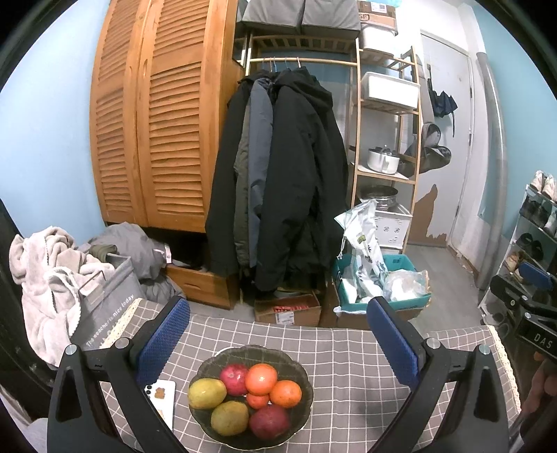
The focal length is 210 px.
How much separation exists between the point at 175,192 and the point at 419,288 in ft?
3.280

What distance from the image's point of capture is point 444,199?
4.785 feet

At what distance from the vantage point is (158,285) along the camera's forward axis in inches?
33.58

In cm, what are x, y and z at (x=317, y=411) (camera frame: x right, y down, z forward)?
(7.9, 34.2, 30.5)

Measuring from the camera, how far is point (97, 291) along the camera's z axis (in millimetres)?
395

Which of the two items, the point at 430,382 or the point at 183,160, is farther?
the point at 183,160

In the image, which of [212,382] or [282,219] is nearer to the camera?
[212,382]

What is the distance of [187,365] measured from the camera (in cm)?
40.4

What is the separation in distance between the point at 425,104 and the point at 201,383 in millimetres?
1249

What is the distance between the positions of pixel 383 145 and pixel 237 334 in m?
1.107

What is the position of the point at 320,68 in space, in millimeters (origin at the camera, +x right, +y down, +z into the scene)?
(225, -874, 851)

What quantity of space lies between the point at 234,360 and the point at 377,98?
0.963 meters

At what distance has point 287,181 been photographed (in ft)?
2.006

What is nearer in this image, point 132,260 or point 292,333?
point 292,333

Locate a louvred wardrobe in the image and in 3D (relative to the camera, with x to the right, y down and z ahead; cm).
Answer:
[157, 122], at (-46.2, -43.4, 64.4)

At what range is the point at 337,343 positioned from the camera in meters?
0.454

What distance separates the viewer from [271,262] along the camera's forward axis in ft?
2.233

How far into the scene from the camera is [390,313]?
8.5cm
